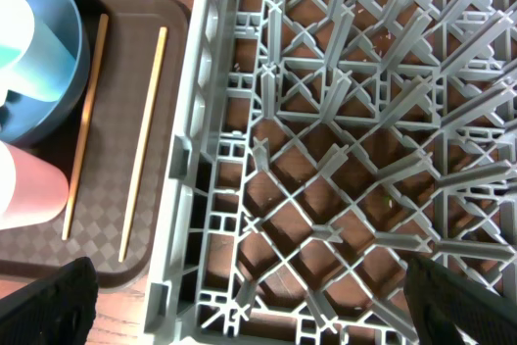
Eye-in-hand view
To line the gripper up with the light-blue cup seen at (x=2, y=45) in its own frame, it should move 22.1 centimeters to the left and 5.3 centimeters up.
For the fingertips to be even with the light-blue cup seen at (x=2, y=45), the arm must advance 23.2 centimeters.
